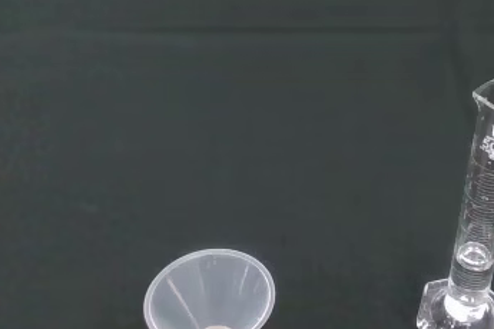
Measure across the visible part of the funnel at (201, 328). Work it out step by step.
Actual span ≈ 5.2 cm
Edges: (149, 328), (259, 328)
Span in the image = 259 − 149 = 110 px
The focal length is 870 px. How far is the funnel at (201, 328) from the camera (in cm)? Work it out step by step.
Distance = focal length × actual span / span in the image = 870 × 5.2 / 110 = 41.1 cm
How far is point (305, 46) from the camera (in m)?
0.78
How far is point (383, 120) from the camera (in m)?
0.71
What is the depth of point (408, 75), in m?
0.76
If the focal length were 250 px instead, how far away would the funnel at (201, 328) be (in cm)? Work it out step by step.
Distance = focal length × actual span / span in the image = 250 × 5.2 / 110 = 11.8 cm
